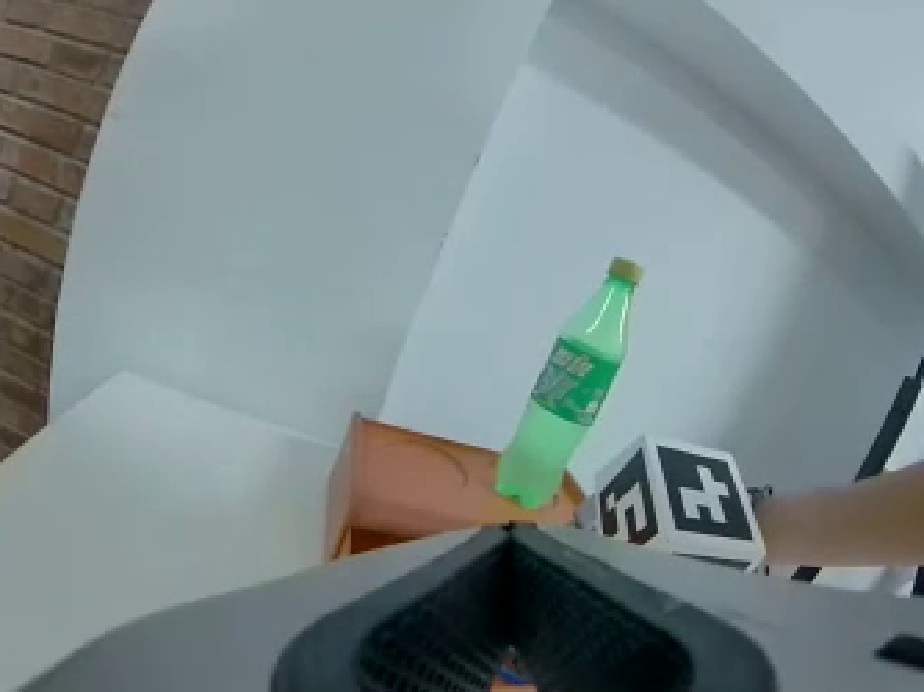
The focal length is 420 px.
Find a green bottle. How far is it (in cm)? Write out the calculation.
Location: (582, 369)
Edges: (543, 368), (605, 398)
Span in the image = √((605 - 543)² + (398 - 368)²) = 69 px
True span ≈ 5.9 cm
Depth = focal length · true span / span in the image = 420 · 5.9 / 69 = 35.9 cm
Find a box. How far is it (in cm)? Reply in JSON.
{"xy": [673, 496], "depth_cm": 18.4}
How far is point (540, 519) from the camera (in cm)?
35.9
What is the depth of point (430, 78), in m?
0.39
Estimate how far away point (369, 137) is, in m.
0.39
